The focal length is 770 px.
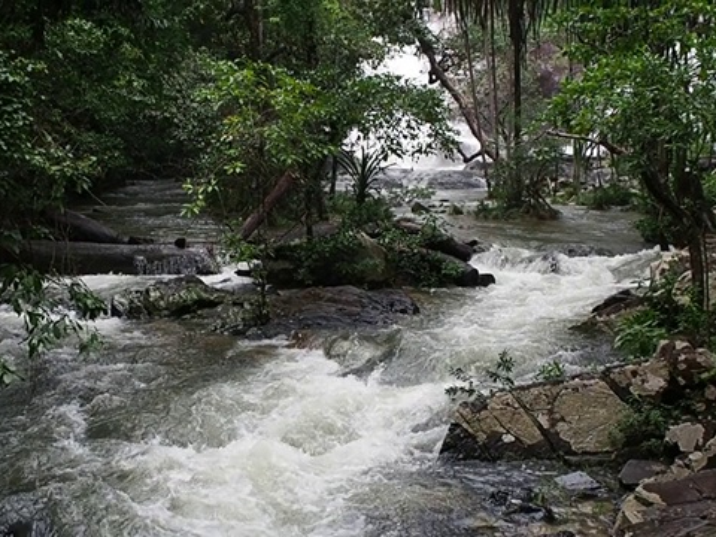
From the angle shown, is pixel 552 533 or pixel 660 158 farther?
pixel 660 158

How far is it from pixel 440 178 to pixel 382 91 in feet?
65.9

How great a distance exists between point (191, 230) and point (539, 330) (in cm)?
995

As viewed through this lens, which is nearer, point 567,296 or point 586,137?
point 586,137

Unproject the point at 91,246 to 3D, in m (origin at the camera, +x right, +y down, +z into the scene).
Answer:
(-4.65, -0.38, 13.26)

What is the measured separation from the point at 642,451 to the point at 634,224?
1181cm

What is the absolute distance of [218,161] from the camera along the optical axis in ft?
32.7

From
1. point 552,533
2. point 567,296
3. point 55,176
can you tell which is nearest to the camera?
point 552,533

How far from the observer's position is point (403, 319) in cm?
1020

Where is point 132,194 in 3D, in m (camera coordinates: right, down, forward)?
(-7.40, -2.42, 24.89)

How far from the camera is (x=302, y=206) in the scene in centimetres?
1495

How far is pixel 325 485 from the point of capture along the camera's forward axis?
18.9 feet

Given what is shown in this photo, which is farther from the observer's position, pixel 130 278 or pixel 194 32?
pixel 194 32

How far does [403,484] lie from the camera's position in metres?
5.77

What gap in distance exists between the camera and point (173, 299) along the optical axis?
10.7 metres

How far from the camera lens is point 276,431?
662 centimetres

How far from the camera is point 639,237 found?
1584 cm

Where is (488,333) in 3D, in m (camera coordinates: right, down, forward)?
(1.57, 0.78, 9.33)

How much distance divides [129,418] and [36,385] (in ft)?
5.06

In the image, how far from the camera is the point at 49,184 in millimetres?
6360

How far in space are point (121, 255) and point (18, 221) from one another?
20.5ft

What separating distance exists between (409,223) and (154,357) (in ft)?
20.6

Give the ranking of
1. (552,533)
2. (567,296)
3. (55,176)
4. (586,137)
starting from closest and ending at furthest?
(552,533), (55,176), (586,137), (567,296)
